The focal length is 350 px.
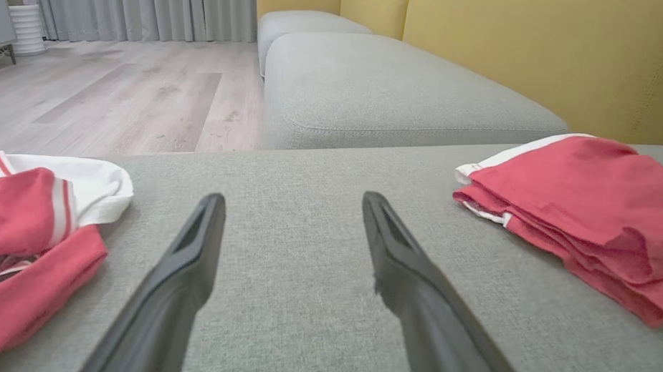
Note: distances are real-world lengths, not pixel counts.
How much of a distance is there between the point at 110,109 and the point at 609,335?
1775mm

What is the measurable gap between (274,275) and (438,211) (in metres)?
0.145

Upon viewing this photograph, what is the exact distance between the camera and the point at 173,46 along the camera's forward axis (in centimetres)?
289.6

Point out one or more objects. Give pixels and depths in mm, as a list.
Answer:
- yellow backrest [550,24]: 805 mm
- folded garment [593,204]: 241 mm

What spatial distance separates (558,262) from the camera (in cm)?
24.8

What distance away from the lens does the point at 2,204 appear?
18.2 cm

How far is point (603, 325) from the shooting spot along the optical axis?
20.8 cm

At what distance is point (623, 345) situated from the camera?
198mm

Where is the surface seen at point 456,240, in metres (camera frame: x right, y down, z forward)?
(0.087, 0.038, 0.259)

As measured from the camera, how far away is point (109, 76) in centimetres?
196.1

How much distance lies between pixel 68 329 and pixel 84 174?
0.131 meters

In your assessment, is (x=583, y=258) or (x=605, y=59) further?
(x=605, y=59)

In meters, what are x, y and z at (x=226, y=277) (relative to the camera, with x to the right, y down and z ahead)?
(-0.064, 0.056, 0.210)

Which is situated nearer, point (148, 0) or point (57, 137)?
point (57, 137)

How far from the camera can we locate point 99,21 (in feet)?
9.649

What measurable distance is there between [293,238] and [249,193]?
0.072 m

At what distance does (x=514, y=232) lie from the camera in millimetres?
261

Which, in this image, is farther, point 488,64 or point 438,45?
point 438,45
